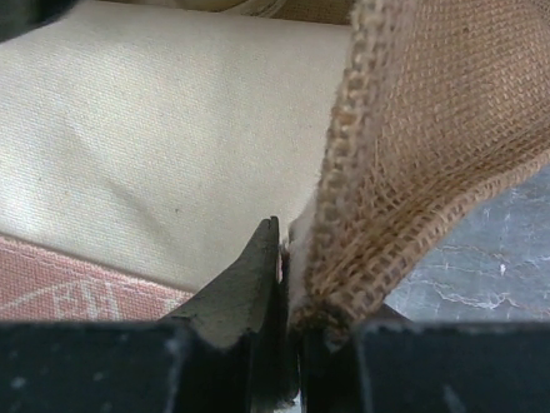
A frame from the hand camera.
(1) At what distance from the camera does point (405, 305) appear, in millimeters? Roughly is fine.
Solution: approx. 296 mm
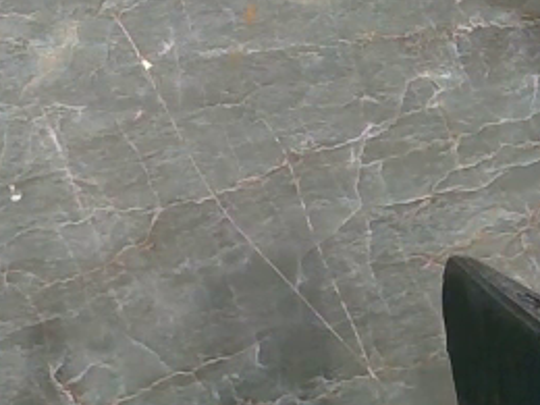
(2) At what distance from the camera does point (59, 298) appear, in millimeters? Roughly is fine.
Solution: approx. 198 mm
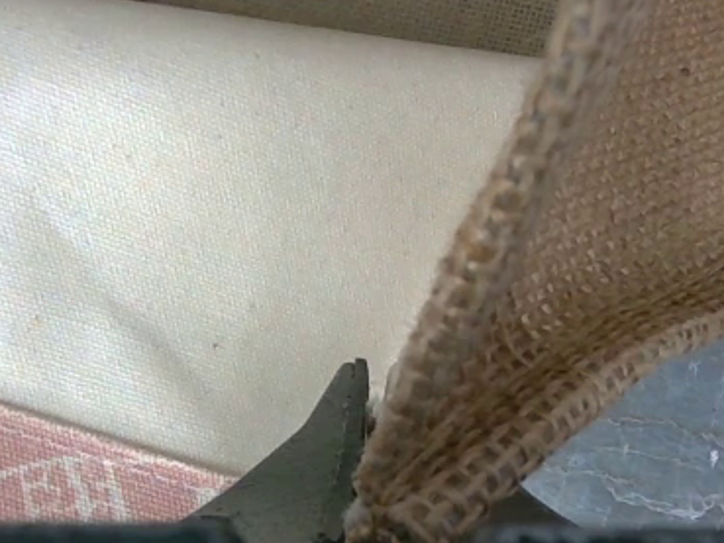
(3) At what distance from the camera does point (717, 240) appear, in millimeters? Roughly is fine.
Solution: approx. 105 mm
